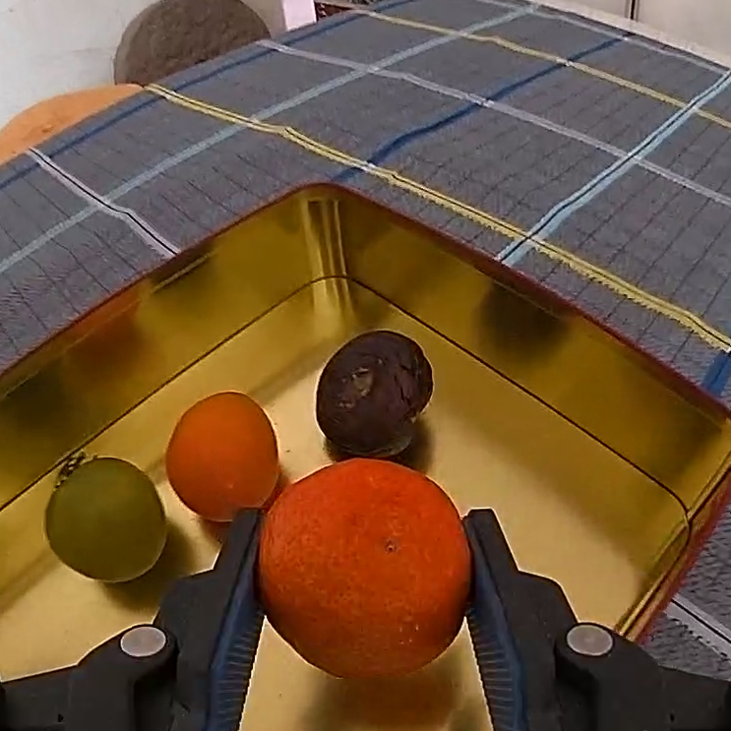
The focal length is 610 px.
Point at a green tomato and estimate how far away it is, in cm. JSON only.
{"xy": [105, 517], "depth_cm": 15.4}
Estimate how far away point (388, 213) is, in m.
0.20
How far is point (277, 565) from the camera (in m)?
0.10
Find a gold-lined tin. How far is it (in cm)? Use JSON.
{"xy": [664, 412], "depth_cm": 15.5}
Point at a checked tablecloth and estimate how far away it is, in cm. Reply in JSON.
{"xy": [713, 176], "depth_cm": 29.2}
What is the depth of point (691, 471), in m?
0.16
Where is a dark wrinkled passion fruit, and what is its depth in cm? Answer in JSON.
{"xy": [374, 395], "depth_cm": 18.0}
